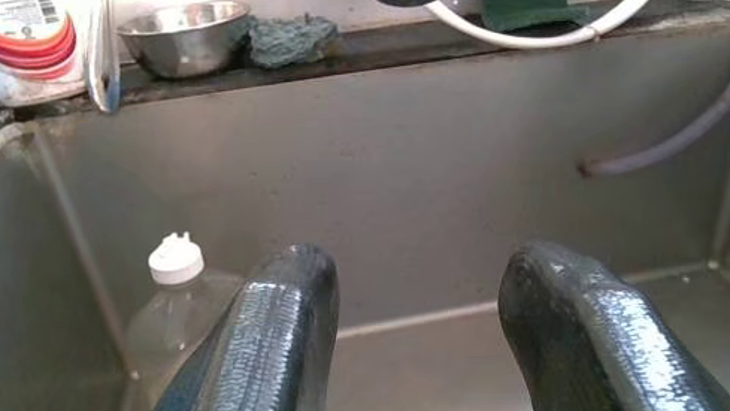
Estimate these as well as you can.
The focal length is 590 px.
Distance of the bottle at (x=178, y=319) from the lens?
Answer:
approx. 33.5cm
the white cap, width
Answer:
approx. 2.9cm
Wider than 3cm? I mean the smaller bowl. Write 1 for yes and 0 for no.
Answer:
1
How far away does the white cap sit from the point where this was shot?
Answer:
approx. 32.8cm
